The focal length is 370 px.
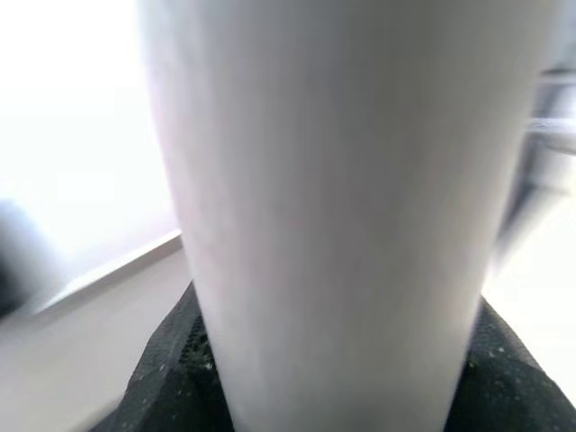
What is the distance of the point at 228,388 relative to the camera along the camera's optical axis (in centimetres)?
6.1

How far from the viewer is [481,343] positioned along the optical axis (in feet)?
0.201

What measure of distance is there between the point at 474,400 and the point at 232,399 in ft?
0.134

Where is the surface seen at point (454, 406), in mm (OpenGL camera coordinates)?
(29, -34, -63)

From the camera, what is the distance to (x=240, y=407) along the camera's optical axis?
61 mm

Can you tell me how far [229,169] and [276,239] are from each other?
12 millimetres

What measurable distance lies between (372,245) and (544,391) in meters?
0.037

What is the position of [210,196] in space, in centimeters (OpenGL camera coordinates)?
(-1.2, 0.2, -5.3)

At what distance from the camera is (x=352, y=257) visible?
0.051m

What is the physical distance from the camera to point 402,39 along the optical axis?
0.133 ft

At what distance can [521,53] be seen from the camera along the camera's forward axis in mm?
45

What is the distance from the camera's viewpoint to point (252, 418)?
0.061 meters

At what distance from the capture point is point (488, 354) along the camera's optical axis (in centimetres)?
6.0

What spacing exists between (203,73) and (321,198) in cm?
2.2

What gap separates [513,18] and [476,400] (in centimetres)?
5.7

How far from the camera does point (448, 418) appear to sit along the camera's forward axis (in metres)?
0.064

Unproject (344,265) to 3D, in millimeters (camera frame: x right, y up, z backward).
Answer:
(8, -7, -52)
